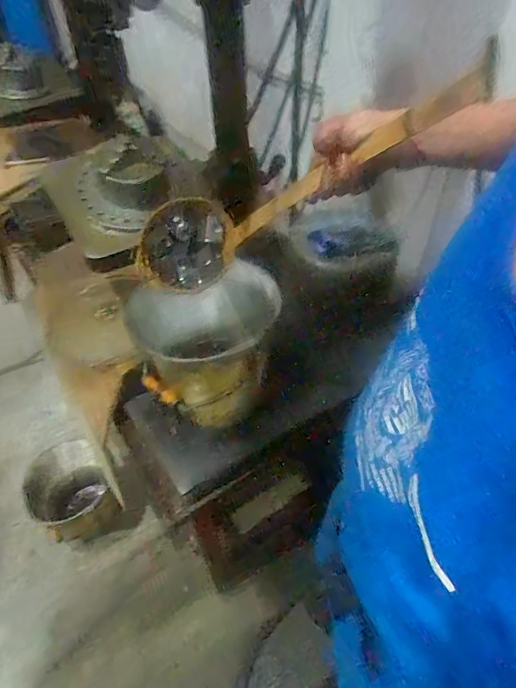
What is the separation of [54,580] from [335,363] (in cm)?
100.5

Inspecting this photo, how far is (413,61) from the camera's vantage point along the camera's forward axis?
3.576 ft

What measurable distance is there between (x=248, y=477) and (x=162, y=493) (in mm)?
153

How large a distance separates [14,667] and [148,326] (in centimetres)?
95.8

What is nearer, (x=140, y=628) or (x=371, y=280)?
(x=371, y=280)

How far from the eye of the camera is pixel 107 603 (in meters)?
1.224

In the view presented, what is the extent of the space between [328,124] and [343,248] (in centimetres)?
38.3

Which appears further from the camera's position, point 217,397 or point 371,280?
point 371,280

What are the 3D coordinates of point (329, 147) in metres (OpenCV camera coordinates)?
(0.073, -0.203, 0.464)

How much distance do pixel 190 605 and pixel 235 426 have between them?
2.374ft

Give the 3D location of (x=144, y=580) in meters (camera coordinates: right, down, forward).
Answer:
(-0.321, 0.668, 1.272)

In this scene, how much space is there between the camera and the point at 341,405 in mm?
833

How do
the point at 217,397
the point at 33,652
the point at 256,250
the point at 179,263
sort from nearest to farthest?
the point at 179,263 < the point at 217,397 < the point at 256,250 < the point at 33,652

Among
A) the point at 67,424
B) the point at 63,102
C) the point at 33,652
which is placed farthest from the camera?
the point at 67,424

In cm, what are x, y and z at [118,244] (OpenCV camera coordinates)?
(-23.2, -16.5, 75.1)

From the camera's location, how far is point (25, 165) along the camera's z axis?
133.6 cm

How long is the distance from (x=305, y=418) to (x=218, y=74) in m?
0.676

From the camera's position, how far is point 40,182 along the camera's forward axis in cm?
125.2

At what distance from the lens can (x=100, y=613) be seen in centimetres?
120.9

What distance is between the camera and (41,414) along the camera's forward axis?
5.078 feet

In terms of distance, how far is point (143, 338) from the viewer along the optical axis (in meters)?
0.814

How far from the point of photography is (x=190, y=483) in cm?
76.4

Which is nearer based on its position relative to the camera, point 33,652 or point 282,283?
point 282,283
